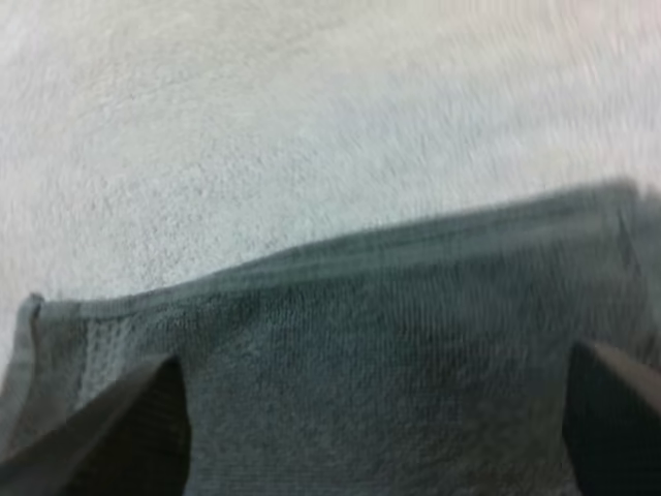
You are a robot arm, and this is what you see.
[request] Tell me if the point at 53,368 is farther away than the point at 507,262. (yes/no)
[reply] yes
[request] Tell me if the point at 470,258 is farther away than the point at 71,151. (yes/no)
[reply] no
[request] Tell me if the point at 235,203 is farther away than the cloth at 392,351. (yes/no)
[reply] yes
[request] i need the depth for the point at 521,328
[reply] It's about 214 mm away.
